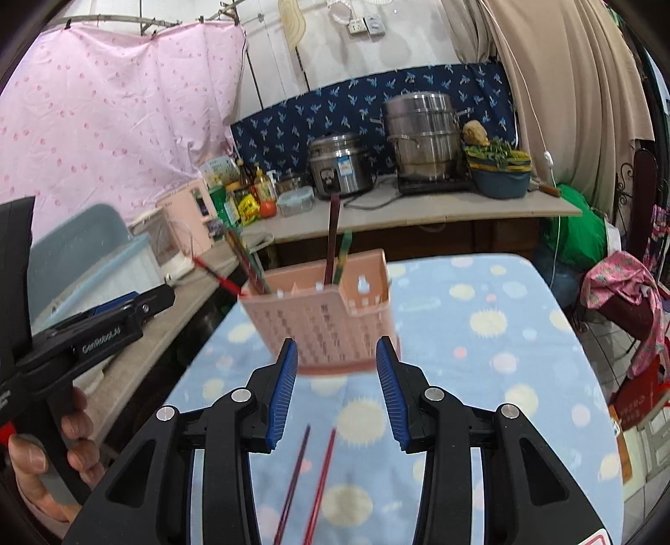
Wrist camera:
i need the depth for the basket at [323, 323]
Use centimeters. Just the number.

30.4

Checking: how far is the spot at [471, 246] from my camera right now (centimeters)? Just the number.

81.1

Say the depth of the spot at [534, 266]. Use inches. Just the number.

32.9

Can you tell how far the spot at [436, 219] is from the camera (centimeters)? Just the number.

67.1

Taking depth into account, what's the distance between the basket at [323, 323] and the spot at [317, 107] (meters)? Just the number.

1.151

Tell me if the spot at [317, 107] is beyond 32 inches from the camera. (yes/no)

yes

